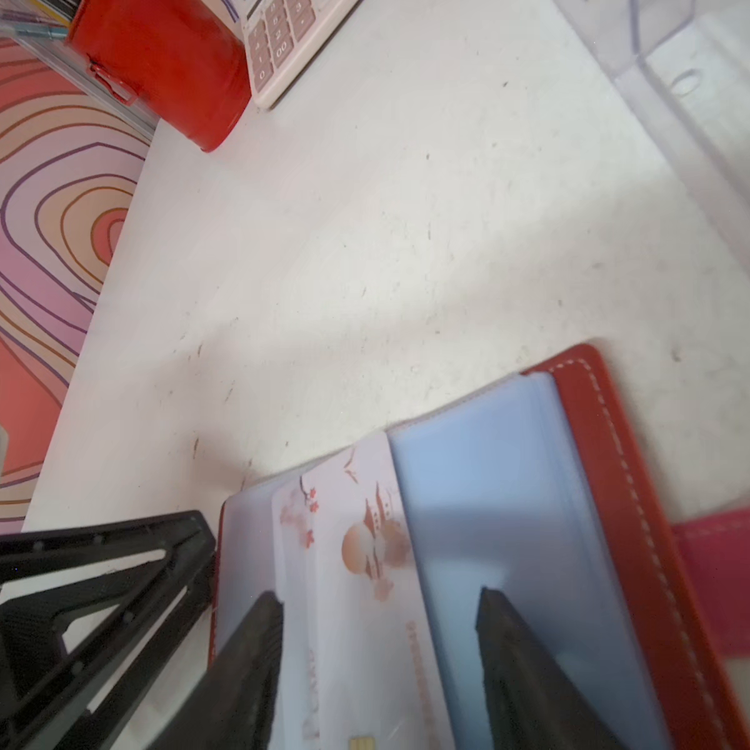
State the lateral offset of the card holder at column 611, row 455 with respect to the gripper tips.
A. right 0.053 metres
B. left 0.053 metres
A

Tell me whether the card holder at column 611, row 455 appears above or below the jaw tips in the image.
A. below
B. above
B

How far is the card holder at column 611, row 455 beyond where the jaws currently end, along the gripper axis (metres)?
0.012 metres

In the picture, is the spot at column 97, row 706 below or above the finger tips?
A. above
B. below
B

